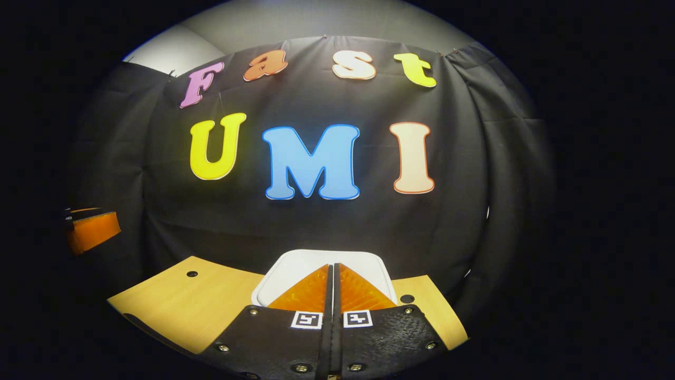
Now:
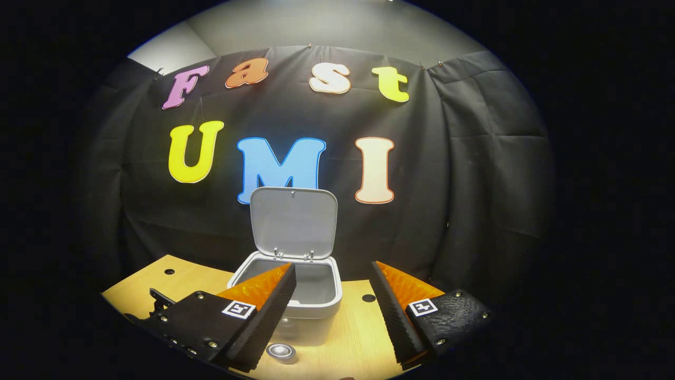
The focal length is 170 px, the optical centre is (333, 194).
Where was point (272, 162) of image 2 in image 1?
[302, 152]
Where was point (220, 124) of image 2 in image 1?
[242, 116]
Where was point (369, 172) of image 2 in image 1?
[407, 159]
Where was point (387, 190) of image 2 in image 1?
[427, 178]
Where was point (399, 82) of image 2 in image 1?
[423, 68]
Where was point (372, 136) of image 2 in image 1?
[406, 122]
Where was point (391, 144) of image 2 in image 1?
[427, 130]
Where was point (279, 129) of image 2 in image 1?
[307, 117]
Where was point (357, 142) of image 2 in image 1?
[392, 128]
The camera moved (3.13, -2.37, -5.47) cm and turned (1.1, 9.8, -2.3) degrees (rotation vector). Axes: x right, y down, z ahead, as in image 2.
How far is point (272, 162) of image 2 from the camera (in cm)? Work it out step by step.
Match in image 1: (302, 152)
Lens distortion: too large to triangulate
Estimated depth ~ 60.1 cm
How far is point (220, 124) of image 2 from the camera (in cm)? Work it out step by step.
Match in image 1: (242, 116)
Lens distortion: too large to triangulate
Estimated depth ~ 52.3 cm
